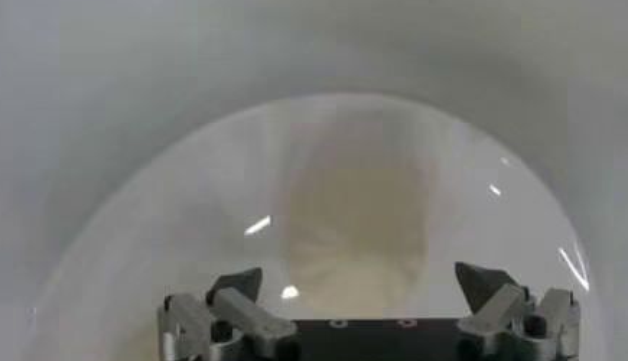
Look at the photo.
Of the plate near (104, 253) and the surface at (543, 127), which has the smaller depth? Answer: Weighing the plate near (104, 253) against the surface at (543, 127) for camera distance, the nearer is the plate near (104, 253).
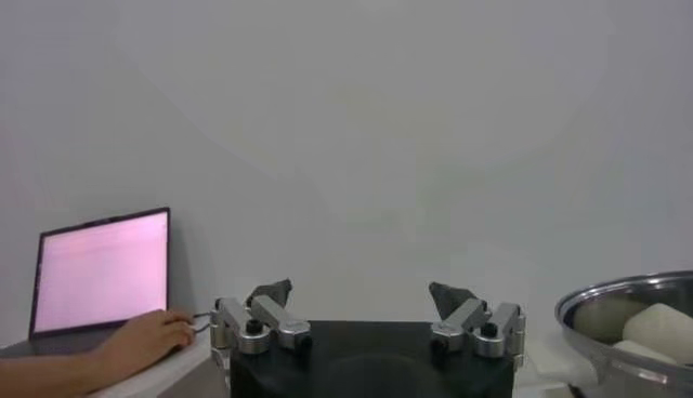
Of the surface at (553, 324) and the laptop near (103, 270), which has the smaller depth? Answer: Weighing the surface at (553, 324) against the laptop near (103, 270) for camera distance, the nearer is the surface at (553, 324).
